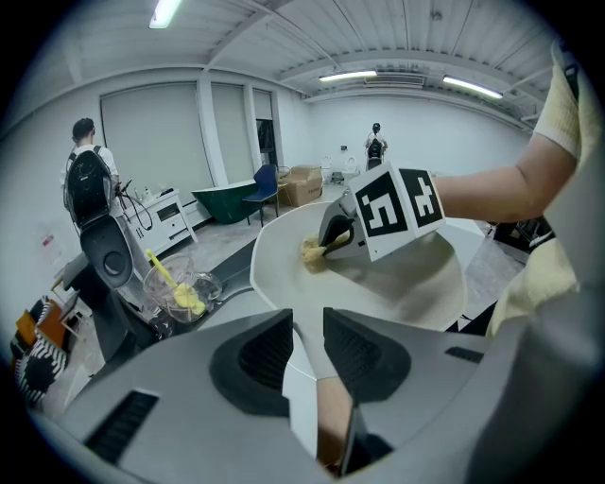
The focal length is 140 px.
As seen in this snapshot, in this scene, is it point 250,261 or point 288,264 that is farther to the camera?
point 250,261

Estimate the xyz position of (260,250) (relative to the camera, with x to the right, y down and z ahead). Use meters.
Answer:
(-0.064, 0.013, 0.196)

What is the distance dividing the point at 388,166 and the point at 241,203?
2.342 m

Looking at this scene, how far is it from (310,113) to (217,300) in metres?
5.470

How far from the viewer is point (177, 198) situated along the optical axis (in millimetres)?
1476

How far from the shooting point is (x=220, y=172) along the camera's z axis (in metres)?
2.331

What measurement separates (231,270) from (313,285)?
191 millimetres

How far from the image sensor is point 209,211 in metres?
2.064

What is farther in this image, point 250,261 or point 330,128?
point 330,128

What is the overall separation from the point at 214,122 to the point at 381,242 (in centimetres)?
321.9

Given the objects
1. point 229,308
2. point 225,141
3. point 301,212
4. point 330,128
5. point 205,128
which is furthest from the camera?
point 330,128

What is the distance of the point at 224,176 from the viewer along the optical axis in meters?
2.420

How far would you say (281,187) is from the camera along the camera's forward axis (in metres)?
2.322

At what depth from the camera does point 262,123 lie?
291.6 centimetres

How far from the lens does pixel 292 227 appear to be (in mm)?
282

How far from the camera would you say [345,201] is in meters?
0.161

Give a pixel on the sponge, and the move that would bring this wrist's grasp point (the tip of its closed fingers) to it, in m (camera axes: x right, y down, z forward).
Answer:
(312,251), offset (0.005, -0.033, 0.143)

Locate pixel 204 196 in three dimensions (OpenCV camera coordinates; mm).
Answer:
(-1479, -655, 1795)
